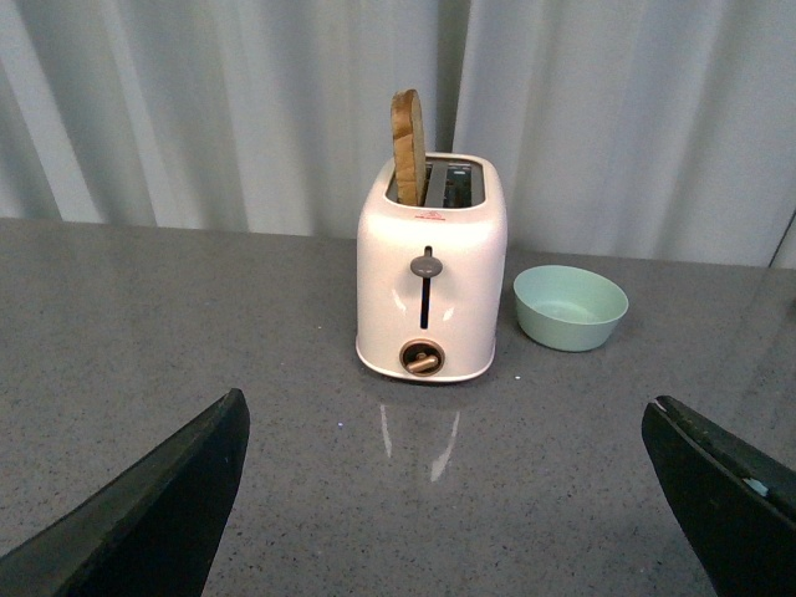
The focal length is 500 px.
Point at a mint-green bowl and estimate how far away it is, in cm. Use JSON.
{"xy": [571, 307], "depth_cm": 58.3}
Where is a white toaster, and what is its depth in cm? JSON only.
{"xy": [432, 286], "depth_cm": 39.3}
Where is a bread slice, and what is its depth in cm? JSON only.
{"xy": [407, 163], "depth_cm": 42.7}
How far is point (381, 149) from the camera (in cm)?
64.9
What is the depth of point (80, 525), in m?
0.064
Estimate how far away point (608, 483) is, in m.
0.373
